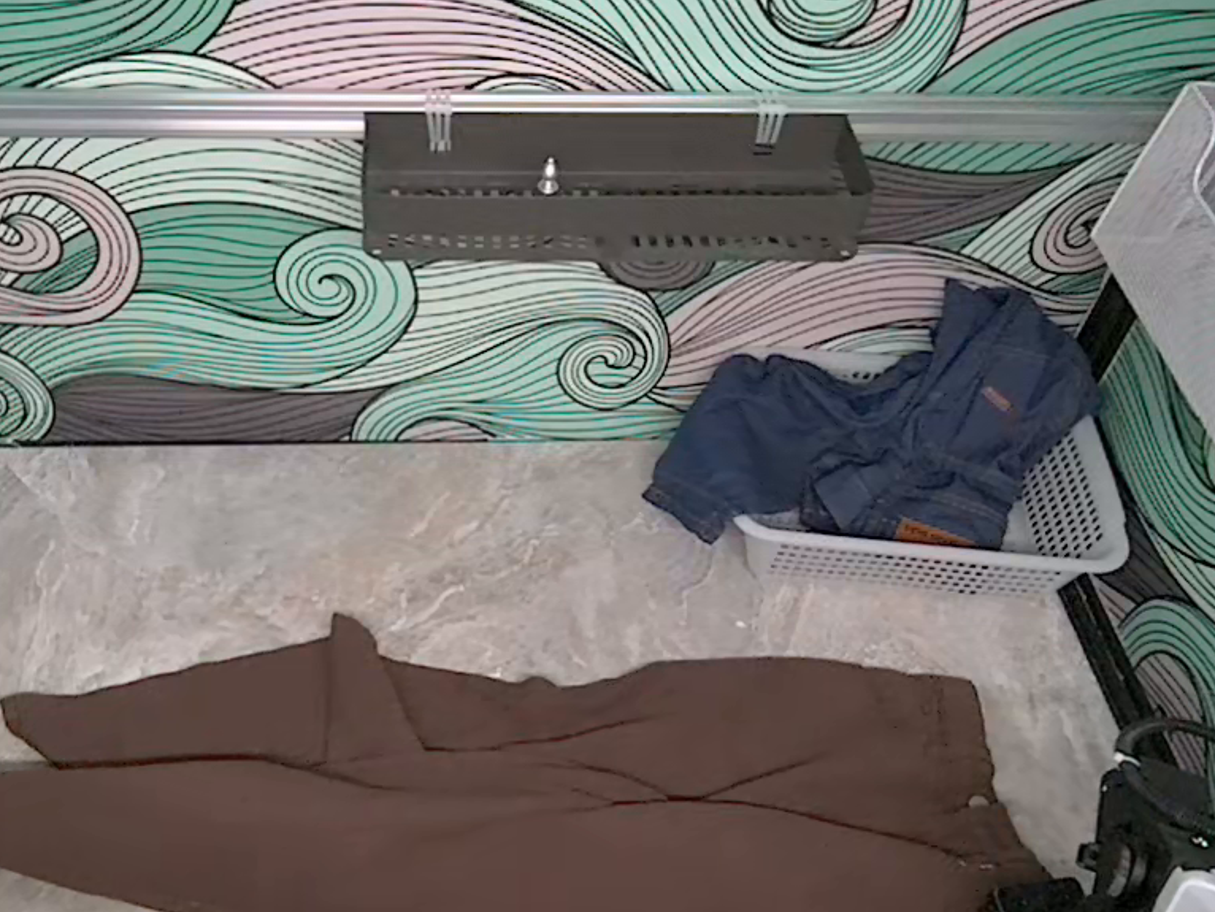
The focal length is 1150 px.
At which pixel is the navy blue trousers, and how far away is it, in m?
(930, 446), 1.161 m
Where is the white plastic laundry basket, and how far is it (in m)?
(1071, 519), 1.105 m
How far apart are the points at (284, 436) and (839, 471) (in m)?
0.594
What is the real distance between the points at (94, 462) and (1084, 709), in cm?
100.4
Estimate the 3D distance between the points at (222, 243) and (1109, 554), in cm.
85.9
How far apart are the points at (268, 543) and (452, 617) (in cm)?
20.9
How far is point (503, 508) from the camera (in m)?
1.200
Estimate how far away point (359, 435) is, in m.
1.287
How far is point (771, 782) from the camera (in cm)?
96.2
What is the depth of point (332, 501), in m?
1.213
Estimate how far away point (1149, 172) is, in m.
0.956
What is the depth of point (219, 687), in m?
1.056
